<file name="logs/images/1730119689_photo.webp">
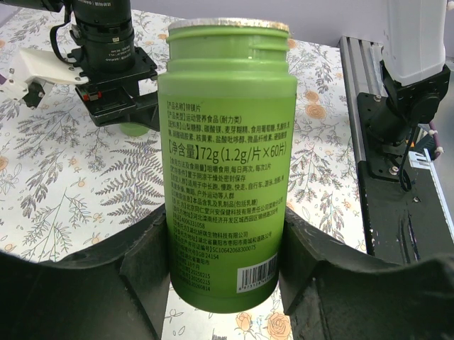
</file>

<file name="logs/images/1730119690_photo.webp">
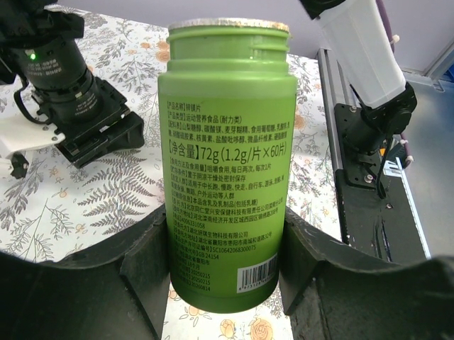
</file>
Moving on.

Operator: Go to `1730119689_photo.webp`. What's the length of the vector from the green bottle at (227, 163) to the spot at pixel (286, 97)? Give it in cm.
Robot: Measured in 3D, the distance from the green bottle at (227, 163) to the spot at pixel (286, 97) is 2.8 centimetres.
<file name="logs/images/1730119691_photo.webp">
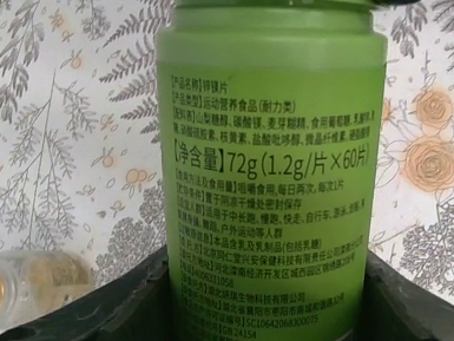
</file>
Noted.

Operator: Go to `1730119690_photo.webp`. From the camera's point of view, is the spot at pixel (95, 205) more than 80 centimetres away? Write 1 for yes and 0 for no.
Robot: 0
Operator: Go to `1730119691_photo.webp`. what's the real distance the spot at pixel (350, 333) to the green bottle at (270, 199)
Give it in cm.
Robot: distance from the spot at pixel (350, 333) to the green bottle at (270, 199) is roughly 4.4 centimetres
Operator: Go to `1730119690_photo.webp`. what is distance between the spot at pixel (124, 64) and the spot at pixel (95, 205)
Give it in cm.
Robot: In the real scene, the spot at pixel (124, 64) and the spot at pixel (95, 205) are separated by 31.5 centimetres, point to point.
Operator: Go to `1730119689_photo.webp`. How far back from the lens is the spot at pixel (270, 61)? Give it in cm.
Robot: Along the camera's viewing axis, the spot at pixel (270, 61) is 8.4 centimetres out.
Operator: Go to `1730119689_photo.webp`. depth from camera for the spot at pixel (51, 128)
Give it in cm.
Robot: Measured from the camera, the spot at pixel (51, 128) is 42.5 centimetres away.
